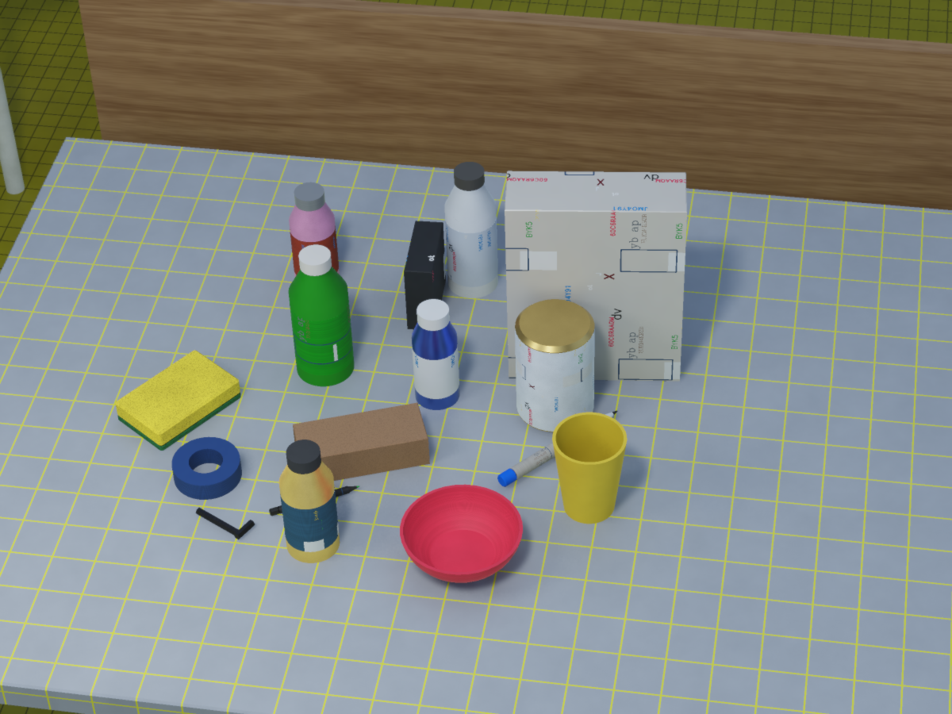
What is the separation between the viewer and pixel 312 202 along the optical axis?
2300 mm

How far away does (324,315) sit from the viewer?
2.204 meters

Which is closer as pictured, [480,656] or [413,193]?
[480,656]

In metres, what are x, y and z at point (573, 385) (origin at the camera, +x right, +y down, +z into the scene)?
(0.090, 0.027, 2.169)

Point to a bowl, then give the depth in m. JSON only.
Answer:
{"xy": [461, 532], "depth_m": 2.113}

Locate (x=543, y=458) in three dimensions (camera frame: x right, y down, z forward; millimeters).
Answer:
(62, 95, 2171)

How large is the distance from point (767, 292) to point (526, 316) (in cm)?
30.8

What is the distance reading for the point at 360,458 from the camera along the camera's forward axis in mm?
2158

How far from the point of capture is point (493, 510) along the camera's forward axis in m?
2.108

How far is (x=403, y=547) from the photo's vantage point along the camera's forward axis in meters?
2.107

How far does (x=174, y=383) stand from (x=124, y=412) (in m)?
0.057

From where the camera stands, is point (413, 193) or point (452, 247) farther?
point (413, 193)

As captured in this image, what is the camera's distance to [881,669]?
1.988m

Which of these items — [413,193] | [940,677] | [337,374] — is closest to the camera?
[940,677]

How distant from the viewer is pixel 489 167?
2.669 metres

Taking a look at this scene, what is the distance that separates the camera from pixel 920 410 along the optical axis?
2.219 metres

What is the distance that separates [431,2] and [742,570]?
205.1 centimetres

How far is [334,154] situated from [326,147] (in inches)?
0.48
